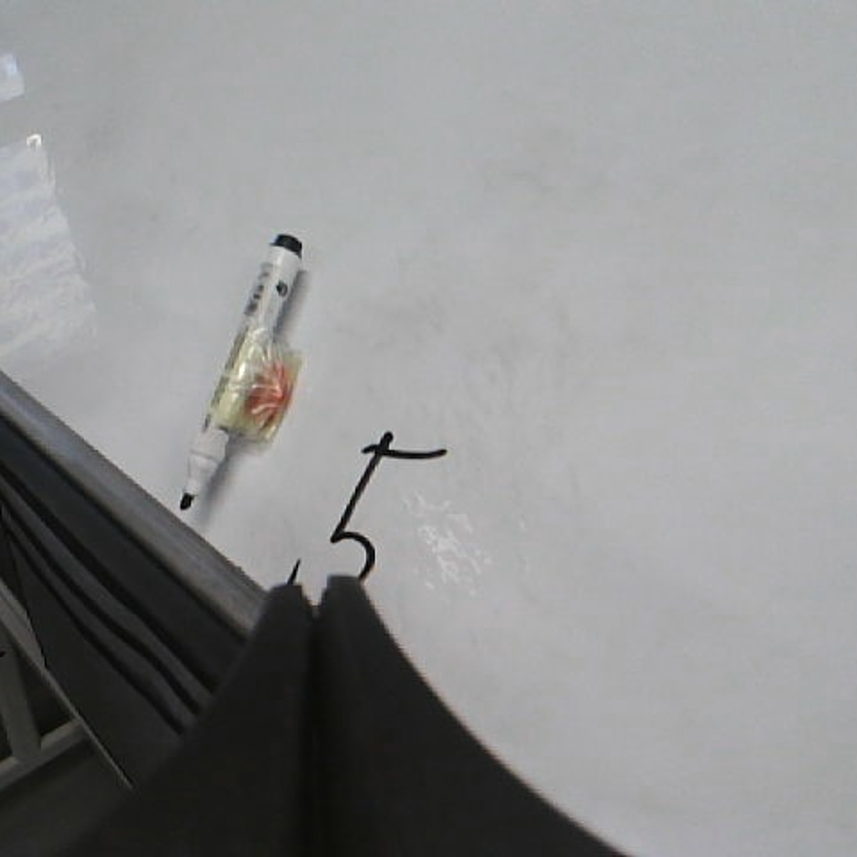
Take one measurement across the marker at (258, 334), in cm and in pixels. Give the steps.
Real size ≈ 12.2 cm
Edge pixels: (197, 496), (296, 237)
Size in the image = sqrt((296 - 197)^2 + (496 - 237)^2) = 277 px
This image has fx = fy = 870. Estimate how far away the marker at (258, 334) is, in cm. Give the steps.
Distance from the camera = focal length * real size / size in the image = 870 * 12.2 / 277 = 38.3 cm
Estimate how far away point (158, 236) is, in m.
0.483
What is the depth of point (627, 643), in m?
0.272
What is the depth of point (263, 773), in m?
0.071
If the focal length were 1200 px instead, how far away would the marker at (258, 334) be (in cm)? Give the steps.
Distance from the camera = focal length * real size / size in the image = 1200 * 12.2 / 277 = 52.9 cm
